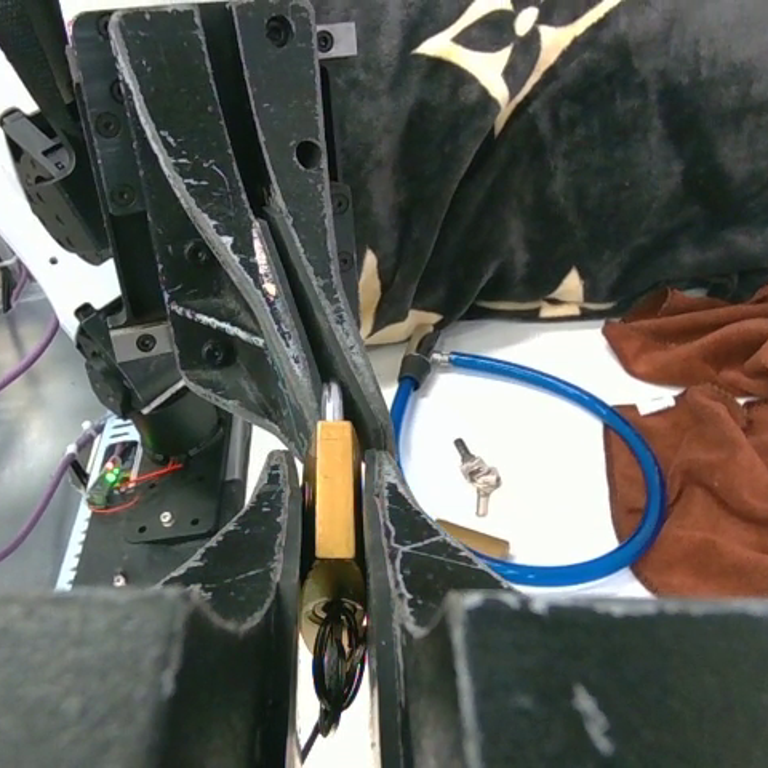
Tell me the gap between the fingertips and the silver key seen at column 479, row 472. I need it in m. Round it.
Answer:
The Euclidean distance from the gripper fingertips to the silver key seen at column 479, row 472 is 0.35 metres.
